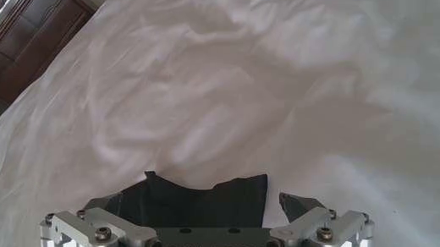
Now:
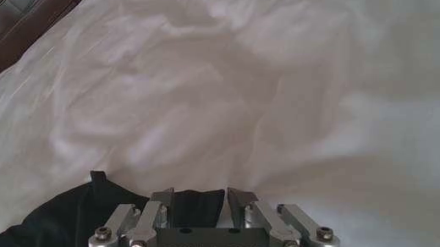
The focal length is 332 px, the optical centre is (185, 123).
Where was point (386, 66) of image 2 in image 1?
[400, 61]
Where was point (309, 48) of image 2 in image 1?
[330, 48]
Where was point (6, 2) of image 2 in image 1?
[20, 19]
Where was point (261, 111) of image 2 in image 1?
[292, 107]
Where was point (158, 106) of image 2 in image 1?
[195, 109]
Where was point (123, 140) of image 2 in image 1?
[166, 142]
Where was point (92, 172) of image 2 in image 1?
[146, 172]
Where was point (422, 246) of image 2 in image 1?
out of view
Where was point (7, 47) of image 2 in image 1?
[25, 62]
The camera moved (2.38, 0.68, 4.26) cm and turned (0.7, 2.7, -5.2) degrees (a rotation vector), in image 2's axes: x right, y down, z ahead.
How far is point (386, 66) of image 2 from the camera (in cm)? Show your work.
Match in image 1: (400, 61)
Lens distortion: small
Without the rotation = (400, 61) rotated by (-0.7, -2.7, 5.2) degrees = (382, 85)
Disparity in y = 85 - 66 = 19 px
Pixels from centre = 85 - 123 = -38 px
Depth = (focal length * move down - pixels from centre * move ahead) / disparity = (332 * 0.68 - (-38) * 4.26) / 19 = (225.76 - (-161.88)) / 19 = 387.64 / 19 = 20.4 cm
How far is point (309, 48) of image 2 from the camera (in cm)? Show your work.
Match in image 1: (330, 48)
Lens distortion: small
Without the rotation = (330, 48) rotated by (-0.7, -2.7, 5.2) degrees = (317, 66)
Disparity in y = 66 - 48 = 18 px
Pixels from centre = 66 - 123 = -57 px
Depth = (focal length * move down - pixels from centre * move ahead) / disparity = (332 * 0.68 - (-57) * 4.26) / 18 = (225.76 - (-242.82)) / 18 = 468.58 / 18 = 26.0 cm
